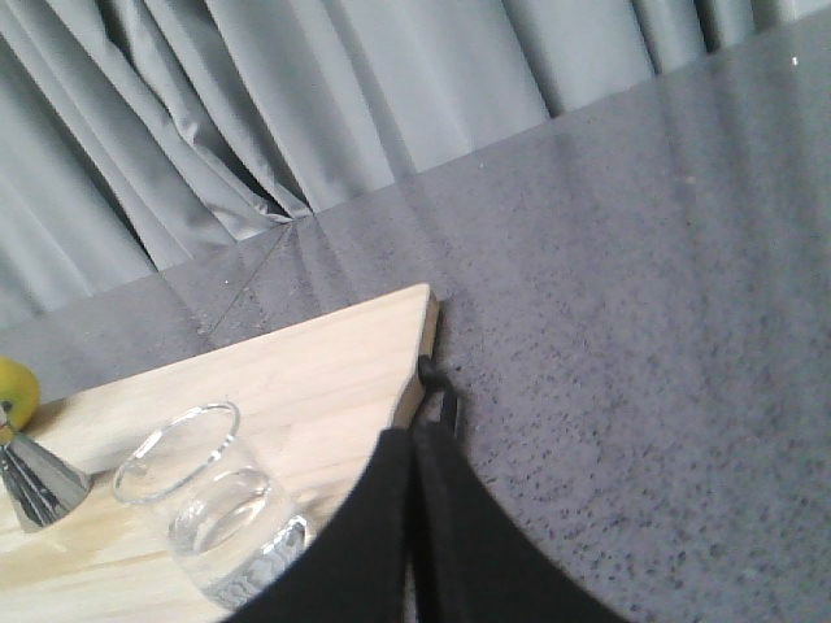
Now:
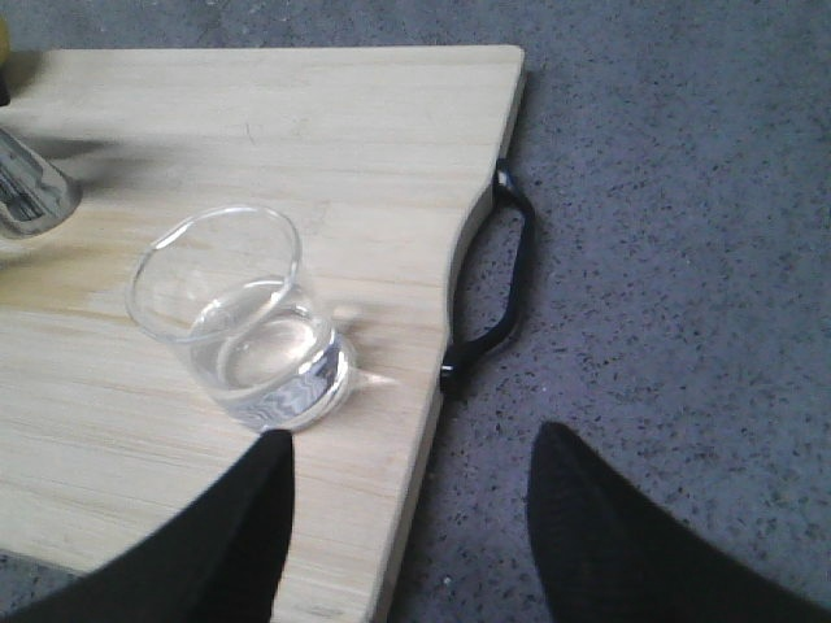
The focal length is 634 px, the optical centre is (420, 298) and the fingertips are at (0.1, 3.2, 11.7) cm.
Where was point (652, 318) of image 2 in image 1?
[559, 434]
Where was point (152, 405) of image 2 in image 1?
[147, 618]
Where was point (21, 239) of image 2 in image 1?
[41, 530]
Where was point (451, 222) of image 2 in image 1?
[385, 407]
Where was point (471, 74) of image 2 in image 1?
[393, 309]
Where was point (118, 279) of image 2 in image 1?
[120, 534]
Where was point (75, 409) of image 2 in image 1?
out of view
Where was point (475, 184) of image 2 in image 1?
[402, 377]
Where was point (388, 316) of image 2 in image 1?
[340, 488]
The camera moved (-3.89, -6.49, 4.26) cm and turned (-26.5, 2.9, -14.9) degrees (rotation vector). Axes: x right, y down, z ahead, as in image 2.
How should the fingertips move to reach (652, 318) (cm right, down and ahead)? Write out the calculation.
Same point in image 1: (559, 434)
Lens distortion: small
Corrected for the turn = (559, 434) rotated by (26.5, -2.9, 14.9) degrees = (524, 166)
Shift in y = 166 − 318 = -152 px
Pixels from centre = 166 − 298 = -132 px
Depth = (focal length × move down − pixels from centre × move ahead) ÷ shift = (634 × (-6.49) − (-132) × 4.26) ÷ (-152) = (-4114.66 − (-562.32)) ÷ (-152) = -3552.34 ÷ (-152) = 23.4 cm
Right of the camera = (x − centre x) × depth ÷ focal length = (652 − 420) × 23.4 ÷ 634 = 8.6 cm
Down from the camera = (y − centre y) × depth ÷ focal length = (318 − 298) × 23.4 ÷ 634 = 0.7 cm
Offset = (right, down, depth) − fingertips = (8.6, 0.7, 23.4) − (0.1, 3.2, 11.7) = (8.5, -2.5, 11.7) cm
If I closed now, would that point be between the fingertips? no
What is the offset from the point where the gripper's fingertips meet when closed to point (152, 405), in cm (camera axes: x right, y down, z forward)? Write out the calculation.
Same point in image 1: (147, 618)
Lens distortion: small
Corrected for the turn = (147, 618) rotated by (26.5, -2.9, 14.9) degrees = (102, 230)
Shift in y = 230 − 405 = -175 px
Pixels from centre = 230 − 298 = -68 px
Depth = (focal length × move down − pixels from centre × move ahead) ÷ shift = (634 × (-6.49) − (-68) × 4.26) ÷ (-175) = (-4114.66 − (-289.68)) ÷ (-175) = -3824.98 ÷ (-175) = 21.9 cm
Right of the camera = (x − centre x) × depth ÷ focal length = (152 − 420) × 21.9 ÷ 634 = -9.3 cm
Down from the camera = (y − centre y) × depth ÷ focal length = (405 − 298) × 21.9 ÷ 634 = 3.7 cm
Offset = (right, down, depth) − fingertips = (-9.3, 3.7, 21.9) − (0.1, 3.2, 11.7) = (-9.4, 0.5, 10.2) cm
If I closed now, would that point be between the fingertips? no
